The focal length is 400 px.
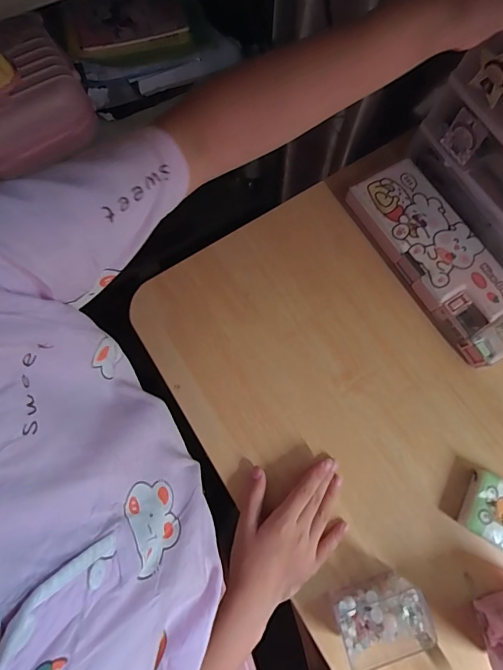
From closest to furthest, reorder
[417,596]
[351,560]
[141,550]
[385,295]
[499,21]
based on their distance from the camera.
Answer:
[499,21], [141,550], [417,596], [351,560], [385,295]

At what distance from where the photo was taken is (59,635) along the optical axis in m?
0.197

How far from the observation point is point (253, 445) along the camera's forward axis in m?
0.408

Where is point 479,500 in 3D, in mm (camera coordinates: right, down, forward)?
(209, 148, 379)

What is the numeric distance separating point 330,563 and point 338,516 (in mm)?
40

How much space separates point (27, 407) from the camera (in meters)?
0.207

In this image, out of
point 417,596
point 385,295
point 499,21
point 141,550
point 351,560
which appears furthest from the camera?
point 385,295

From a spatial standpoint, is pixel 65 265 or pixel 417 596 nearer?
pixel 65 265

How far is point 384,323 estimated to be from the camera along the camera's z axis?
43.2cm

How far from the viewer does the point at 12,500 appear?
7.41 inches

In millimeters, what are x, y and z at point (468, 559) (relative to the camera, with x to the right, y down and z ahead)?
(202, 203, 391)

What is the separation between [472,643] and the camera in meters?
0.375

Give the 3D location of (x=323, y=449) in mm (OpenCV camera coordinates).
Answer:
(73, 109, 410)

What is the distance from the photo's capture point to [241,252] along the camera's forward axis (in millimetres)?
447

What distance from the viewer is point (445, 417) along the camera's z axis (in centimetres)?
41.4

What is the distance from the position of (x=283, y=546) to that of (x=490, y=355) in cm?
26.6

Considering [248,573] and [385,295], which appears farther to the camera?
[385,295]

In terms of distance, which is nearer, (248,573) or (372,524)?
(248,573)

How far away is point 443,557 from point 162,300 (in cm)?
37.3

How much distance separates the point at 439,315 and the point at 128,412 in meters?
0.323

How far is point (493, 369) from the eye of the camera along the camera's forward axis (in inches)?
16.47

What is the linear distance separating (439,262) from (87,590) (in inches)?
15.69

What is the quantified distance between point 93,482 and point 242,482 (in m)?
0.188
